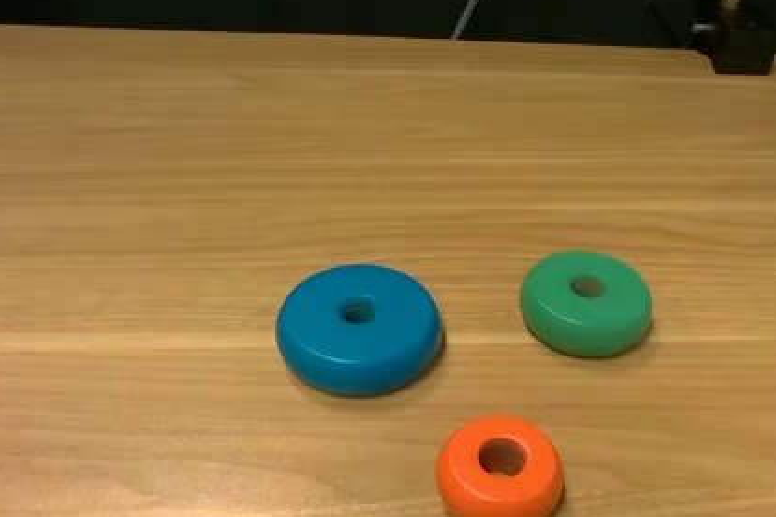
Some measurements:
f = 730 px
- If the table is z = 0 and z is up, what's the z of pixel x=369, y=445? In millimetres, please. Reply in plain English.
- Its height is 0 mm.
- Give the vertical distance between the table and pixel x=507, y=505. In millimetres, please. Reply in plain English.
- Its height is 18 mm.
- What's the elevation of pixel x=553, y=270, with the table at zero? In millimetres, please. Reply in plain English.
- It's 19 mm up.
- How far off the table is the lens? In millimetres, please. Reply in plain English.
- It's 213 mm up.
